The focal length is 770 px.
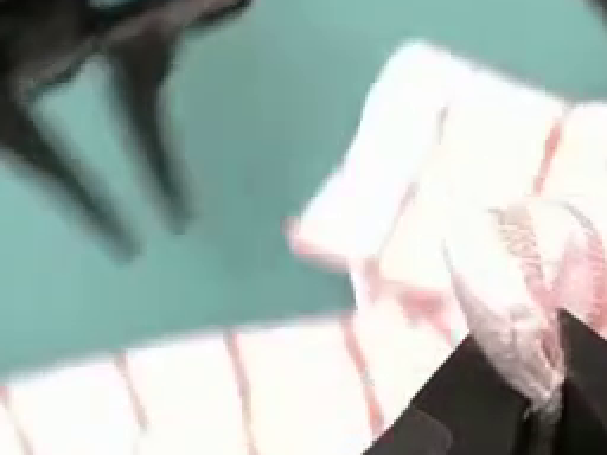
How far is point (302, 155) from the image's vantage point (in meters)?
0.451

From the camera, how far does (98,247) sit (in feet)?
1.447

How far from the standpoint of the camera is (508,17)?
0.471 meters

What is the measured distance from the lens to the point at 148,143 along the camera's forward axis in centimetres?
31.3

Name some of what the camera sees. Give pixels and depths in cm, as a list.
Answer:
- towel (520, 330): 8.6 cm

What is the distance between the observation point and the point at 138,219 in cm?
44.4

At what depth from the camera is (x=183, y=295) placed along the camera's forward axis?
431 mm

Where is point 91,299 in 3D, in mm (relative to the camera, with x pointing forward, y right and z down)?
(433, -108, 38)

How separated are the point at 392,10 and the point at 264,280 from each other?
7.37 inches

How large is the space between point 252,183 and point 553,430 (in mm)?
370

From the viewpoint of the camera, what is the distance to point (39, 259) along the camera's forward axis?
44.2 centimetres

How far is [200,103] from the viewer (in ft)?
1.523

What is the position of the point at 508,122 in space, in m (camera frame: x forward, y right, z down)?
(0.341, 0.094, -0.048)

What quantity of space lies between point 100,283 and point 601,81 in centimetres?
31.1

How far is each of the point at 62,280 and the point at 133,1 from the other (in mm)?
181
